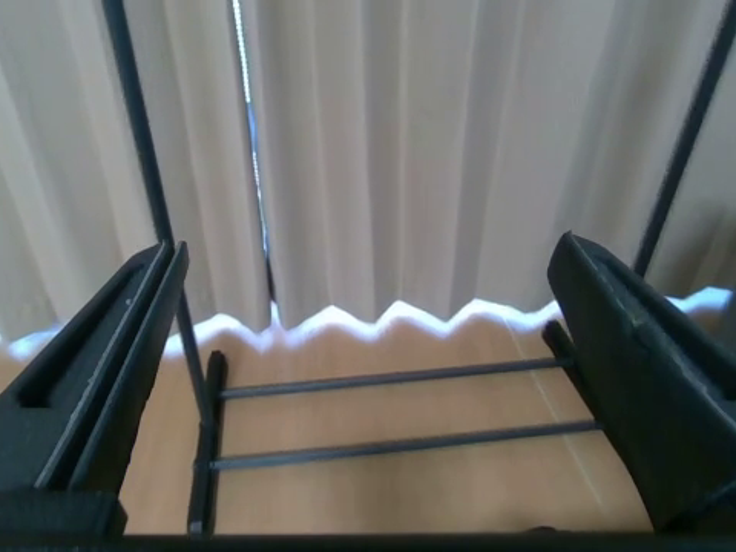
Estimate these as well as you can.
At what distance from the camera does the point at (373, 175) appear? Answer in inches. About 36.8 in.
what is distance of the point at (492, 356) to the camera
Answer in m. About 1.102 m.
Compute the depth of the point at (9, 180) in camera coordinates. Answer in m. About 0.899 m.
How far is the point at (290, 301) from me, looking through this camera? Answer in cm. About 109.2 cm.
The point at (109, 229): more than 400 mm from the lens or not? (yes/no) Yes.
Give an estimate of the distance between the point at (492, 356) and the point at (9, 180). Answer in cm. About 103.6 cm.
